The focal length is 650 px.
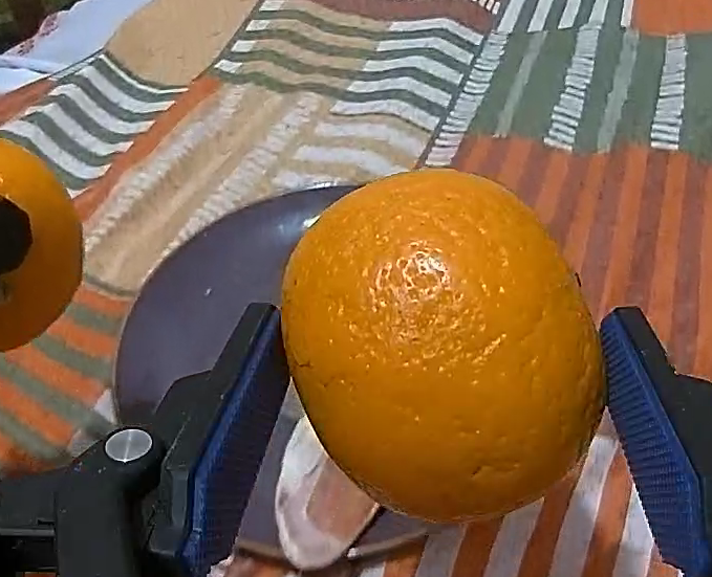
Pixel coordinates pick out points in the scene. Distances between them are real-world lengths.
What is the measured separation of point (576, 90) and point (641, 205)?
0.108 meters

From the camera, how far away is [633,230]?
0.301 m

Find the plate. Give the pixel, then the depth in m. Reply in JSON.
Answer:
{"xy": [208, 286], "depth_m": 0.318}

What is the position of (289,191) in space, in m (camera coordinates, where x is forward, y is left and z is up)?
(0.340, 0.035, 0.051)

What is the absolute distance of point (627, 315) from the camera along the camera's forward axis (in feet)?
0.344

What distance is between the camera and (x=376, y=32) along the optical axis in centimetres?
46.2

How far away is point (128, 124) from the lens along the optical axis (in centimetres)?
44.1

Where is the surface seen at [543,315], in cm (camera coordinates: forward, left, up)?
(9.5, -2.8, -0.5)

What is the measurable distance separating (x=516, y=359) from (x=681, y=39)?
38.4 centimetres

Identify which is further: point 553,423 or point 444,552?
point 444,552

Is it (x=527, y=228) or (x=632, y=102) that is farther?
(x=632, y=102)

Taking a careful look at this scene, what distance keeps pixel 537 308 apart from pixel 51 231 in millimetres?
129

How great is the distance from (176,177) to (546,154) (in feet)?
0.736

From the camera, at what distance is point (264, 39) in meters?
0.472

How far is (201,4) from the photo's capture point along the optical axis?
0.506 m

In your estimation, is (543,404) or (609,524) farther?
(609,524)

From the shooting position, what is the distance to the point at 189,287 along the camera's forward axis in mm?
315

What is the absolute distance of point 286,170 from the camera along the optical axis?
0.382m
